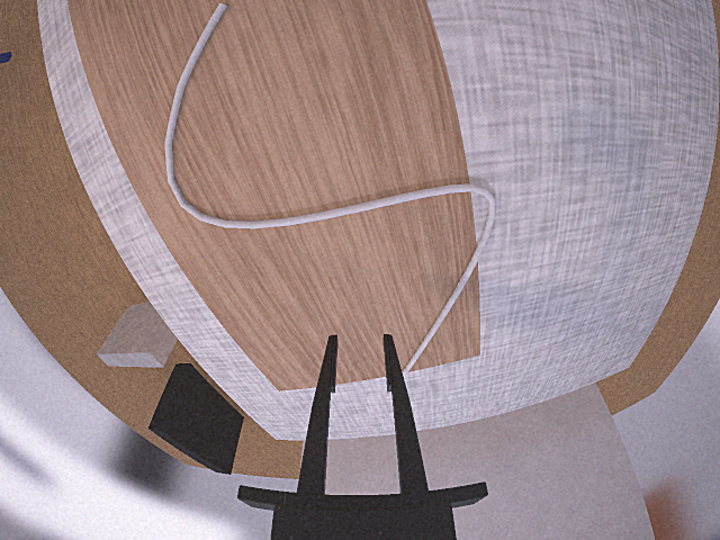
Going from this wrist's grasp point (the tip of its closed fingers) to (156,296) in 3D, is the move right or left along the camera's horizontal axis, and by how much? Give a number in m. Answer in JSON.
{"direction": "left", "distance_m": 0.219}

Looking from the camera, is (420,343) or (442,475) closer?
(420,343)

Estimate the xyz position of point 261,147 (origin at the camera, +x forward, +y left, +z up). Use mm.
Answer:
(180, 67, 84)

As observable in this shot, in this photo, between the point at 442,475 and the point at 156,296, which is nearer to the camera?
the point at 156,296

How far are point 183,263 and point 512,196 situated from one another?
0.942 feet

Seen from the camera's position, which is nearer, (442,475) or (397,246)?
(397,246)

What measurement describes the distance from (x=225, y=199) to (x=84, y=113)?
168 mm

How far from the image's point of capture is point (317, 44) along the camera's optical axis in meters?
0.141

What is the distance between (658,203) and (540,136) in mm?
192

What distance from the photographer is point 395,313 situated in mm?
268

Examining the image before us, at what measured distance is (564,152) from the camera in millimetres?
175

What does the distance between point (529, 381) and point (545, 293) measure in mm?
183

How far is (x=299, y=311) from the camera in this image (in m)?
0.266

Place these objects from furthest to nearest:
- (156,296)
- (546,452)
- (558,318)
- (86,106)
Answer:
1. (546,452)
2. (558,318)
3. (156,296)
4. (86,106)

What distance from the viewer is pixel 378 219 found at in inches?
8.38

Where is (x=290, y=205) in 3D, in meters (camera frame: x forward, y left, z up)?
(0.206, 0.051, 0.047)

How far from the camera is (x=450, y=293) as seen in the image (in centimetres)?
25.4

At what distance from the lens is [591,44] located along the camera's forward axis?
120mm

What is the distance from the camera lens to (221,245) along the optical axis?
0.737ft

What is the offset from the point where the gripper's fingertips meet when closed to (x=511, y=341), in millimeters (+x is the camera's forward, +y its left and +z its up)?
(143, -174, -45)

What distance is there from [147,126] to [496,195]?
273 millimetres

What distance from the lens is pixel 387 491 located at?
18.49 inches

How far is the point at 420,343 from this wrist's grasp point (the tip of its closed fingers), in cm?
15.8

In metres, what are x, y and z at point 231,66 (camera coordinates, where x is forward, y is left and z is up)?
(0.145, 0.084, 0.133)

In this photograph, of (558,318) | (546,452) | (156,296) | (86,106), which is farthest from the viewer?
(546,452)

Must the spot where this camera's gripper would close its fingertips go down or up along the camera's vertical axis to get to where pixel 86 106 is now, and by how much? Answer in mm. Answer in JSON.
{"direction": "up", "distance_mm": 177}

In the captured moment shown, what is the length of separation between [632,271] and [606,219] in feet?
0.362
